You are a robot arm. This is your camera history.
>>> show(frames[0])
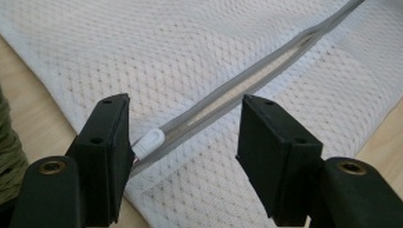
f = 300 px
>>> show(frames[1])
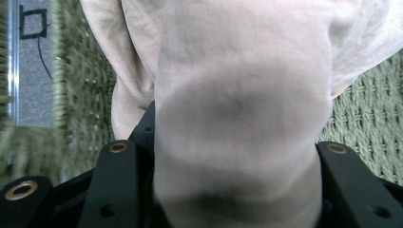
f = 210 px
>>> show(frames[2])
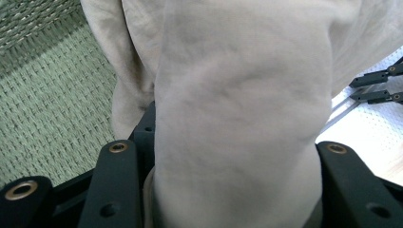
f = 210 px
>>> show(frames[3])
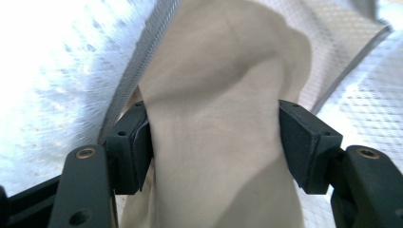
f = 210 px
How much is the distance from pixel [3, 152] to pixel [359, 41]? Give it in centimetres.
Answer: The actual distance between pixel [3, 152] and pixel [359, 41] is close to 34.7 centimeters.
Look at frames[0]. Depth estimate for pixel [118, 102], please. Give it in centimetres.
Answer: The depth at pixel [118, 102] is 10.6 centimeters.
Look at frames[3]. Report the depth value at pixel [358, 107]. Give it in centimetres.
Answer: From where the picture was taken, pixel [358, 107] is about 18.9 centimeters away.
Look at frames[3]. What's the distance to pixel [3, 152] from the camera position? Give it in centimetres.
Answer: The distance between the lens and pixel [3, 152] is 16.8 centimeters.
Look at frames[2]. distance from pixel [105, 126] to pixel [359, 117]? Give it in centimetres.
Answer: The vector from pixel [105, 126] to pixel [359, 117] has a length of 35.9 centimeters.
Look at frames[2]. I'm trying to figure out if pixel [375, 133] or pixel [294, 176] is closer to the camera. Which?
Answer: Between pixel [294, 176] and pixel [375, 133], the nearer to the camera turns out to be pixel [294, 176].
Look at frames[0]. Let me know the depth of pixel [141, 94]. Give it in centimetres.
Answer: Pixel [141, 94] appears at a camera distance of 19.3 centimeters.
